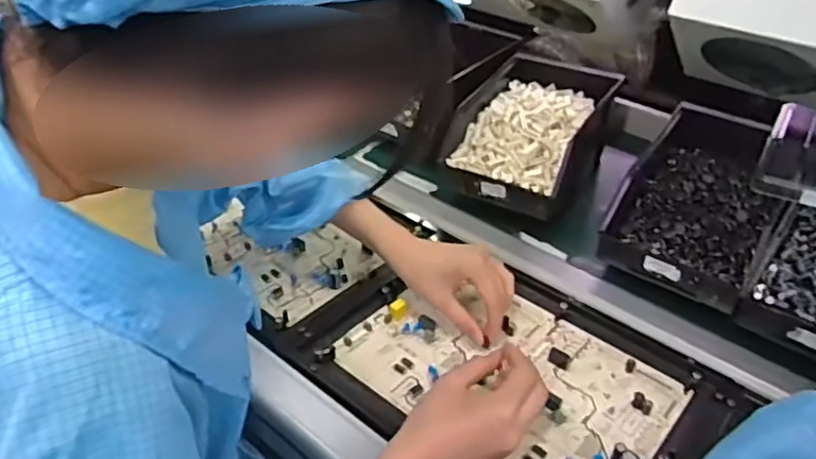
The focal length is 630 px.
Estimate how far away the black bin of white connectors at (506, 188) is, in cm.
82.5
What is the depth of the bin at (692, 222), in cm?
70.7
